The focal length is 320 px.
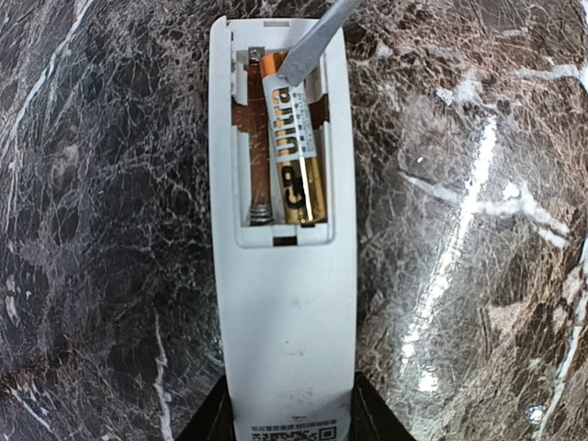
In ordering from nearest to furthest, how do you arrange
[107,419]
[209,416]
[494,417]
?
[209,416] → [494,417] → [107,419]

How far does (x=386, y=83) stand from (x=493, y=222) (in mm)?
57

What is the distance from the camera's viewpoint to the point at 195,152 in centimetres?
9.8

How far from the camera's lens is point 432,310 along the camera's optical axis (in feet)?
0.304

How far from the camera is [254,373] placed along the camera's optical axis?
0.076 m

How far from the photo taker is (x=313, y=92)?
0.258 ft

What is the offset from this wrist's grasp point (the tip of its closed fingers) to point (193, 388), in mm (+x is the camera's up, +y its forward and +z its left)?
(-9, 13, 38)

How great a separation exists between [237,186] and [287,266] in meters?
0.023

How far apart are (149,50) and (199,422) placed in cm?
12.2

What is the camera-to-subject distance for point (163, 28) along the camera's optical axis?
0.097 m

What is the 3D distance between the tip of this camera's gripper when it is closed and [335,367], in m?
0.024

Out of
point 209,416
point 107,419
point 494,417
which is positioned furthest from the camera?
point 107,419

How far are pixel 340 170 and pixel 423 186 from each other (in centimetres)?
3.3

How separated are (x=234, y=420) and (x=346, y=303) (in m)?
0.046

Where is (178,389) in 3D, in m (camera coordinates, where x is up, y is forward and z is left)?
(-0.065, 0.106, 0.042)

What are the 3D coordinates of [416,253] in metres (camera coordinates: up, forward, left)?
(-0.010, 0.092, -0.041)

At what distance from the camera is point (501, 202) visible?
87 millimetres

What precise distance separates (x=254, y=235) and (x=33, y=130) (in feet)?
0.396

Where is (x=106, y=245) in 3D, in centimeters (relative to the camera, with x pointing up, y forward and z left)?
(-0.9, 10.5, 6.8)

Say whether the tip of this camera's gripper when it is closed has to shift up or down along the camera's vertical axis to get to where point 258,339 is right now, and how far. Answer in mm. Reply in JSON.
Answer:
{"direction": "up", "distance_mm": 24}

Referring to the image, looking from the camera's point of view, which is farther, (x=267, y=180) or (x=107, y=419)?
(x=107, y=419)

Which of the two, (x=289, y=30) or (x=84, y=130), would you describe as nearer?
(x=289, y=30)

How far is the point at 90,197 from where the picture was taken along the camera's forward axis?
105 mm

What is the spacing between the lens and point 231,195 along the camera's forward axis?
0.074 m

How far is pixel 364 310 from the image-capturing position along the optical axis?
0.313 feet

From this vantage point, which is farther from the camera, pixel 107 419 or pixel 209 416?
pixel 107 419

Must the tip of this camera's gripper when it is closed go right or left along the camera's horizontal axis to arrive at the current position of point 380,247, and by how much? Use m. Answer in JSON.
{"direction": "right", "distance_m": 0.027}
